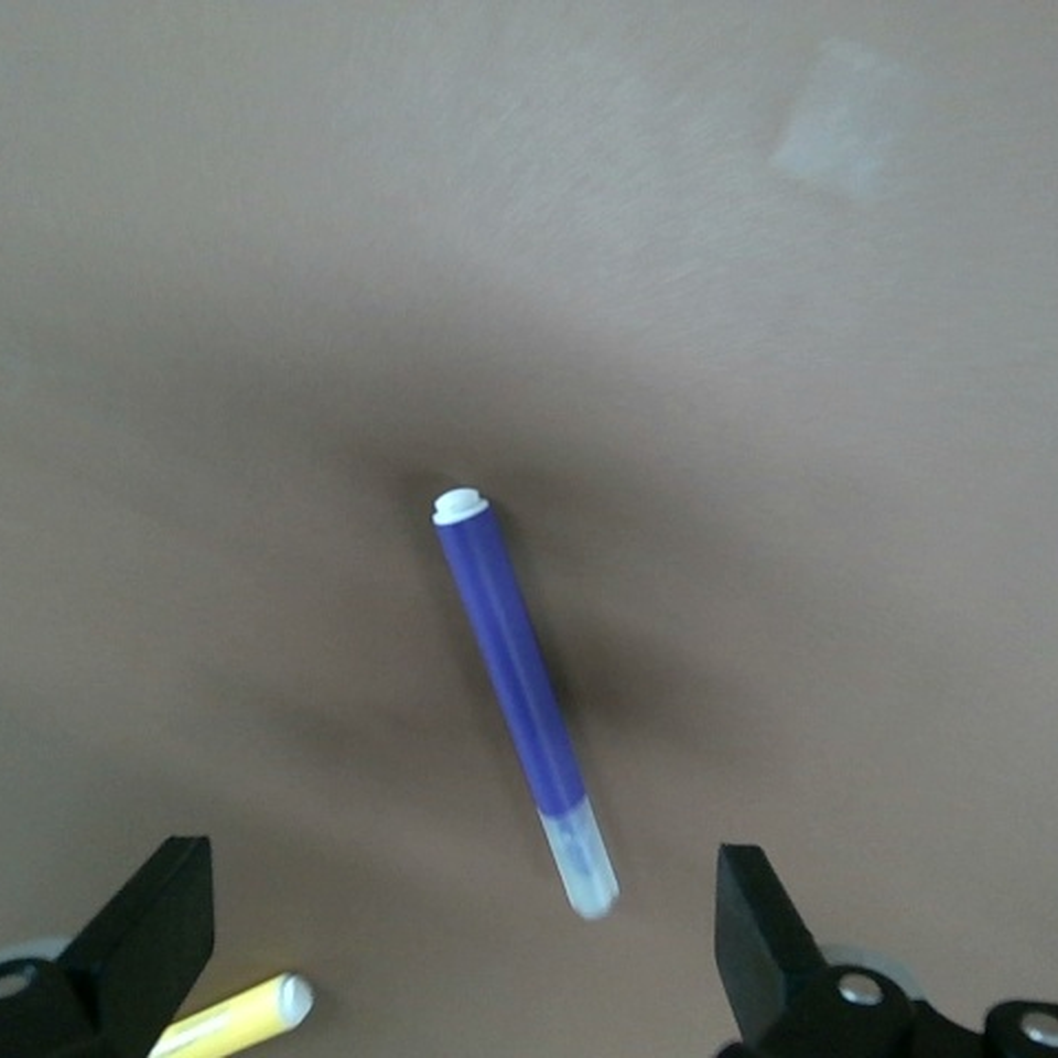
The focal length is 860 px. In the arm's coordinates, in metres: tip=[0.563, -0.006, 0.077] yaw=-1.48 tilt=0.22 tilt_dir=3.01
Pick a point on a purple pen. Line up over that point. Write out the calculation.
Purple pen: at (519, 688)
Where the gripper would land: (495, 685)
Gap right in the picture ≈ 0.006 m
Gap up in the picture ≈ -0.002 m
Picture right, in the arm's axes = (cos(yaw), sin(yaw)) = (cos(-1.48), sin(-1.48)) = (0.091, -0.996)
Picture up, in the arm's axes = (-sin(yaw), cos(yaw)) = (0.996, 0.091)
Move = gap right × picture right + gap up × picture up = 0.006 × (0.091, -0.996) + (-0.002) × (0.996, 0.091) = (-0.001, -0.006) m
Target = tip + move = (0.563, -0.006) + (-0.001, -0.006) = (0.562, -0.012) m
Length of the move = √((-0.001)² + (-0.006)²) = 0.006 m
Lined up before moving (within 0.02 m)? 0.006 < 0.02, so yes
